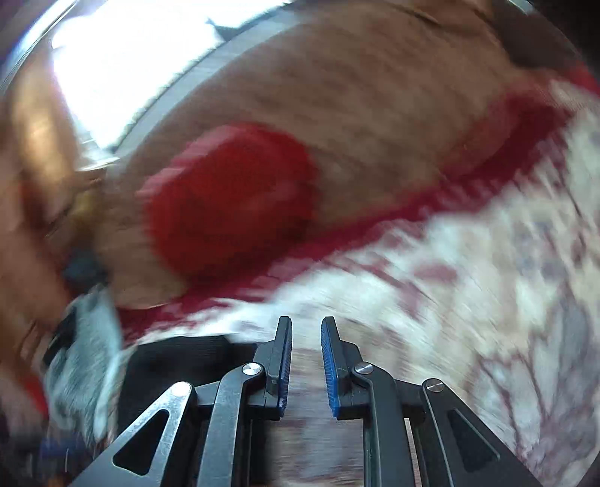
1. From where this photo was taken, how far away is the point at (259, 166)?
The point at (259, 166) has a depth from the camera of 15.1 inches.
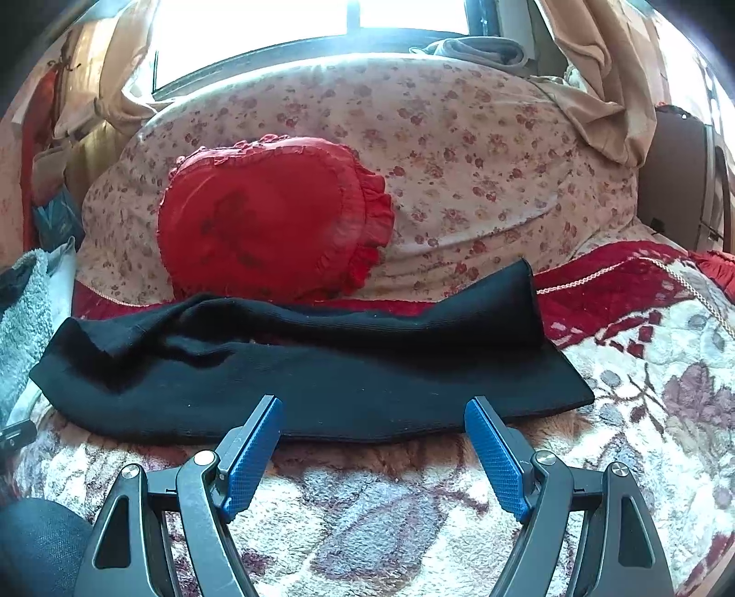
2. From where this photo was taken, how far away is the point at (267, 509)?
The point at (267, 509) has a depth from the camera of 5.5 inches.
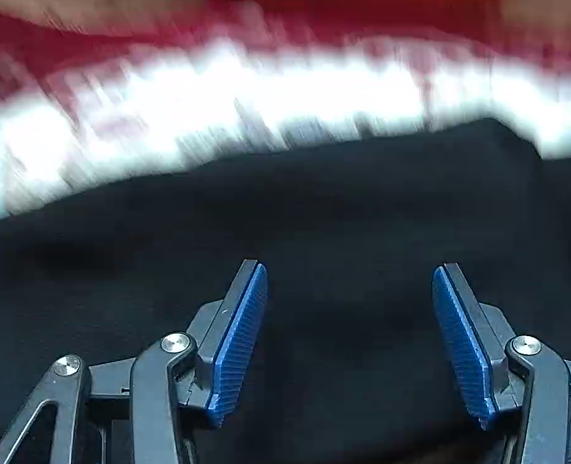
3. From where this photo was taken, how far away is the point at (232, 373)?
The point at (232, 373) has a depth from the camera of 3.4 inches.
